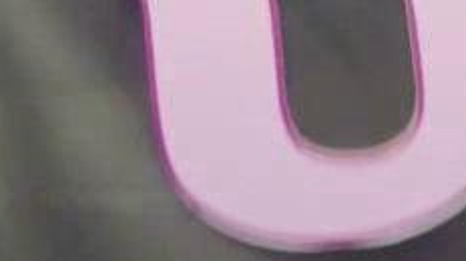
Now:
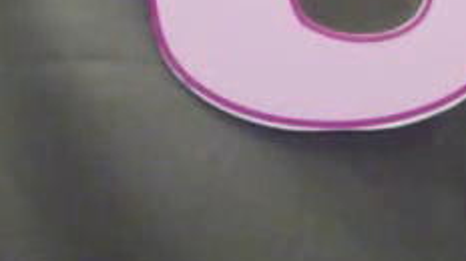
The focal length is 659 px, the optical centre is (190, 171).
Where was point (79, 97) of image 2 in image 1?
[99, 226]
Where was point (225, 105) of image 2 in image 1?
[233, 230]
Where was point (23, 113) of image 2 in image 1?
[49, 242]
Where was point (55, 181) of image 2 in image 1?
out of view
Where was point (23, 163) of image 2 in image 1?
out of view
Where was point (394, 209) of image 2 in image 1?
out of view
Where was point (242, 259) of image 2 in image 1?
out of view
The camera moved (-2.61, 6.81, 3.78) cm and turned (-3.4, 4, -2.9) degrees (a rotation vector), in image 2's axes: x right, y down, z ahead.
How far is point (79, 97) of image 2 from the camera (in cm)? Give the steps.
In image 1: (99, 226)
Lens distortion: too large to triangulate
Depth ~ 41.8 cm
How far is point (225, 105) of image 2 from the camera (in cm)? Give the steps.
In image 1: (233, 230)
Lens distortion: too large to triangulate
Depth ~ 41.5 cm
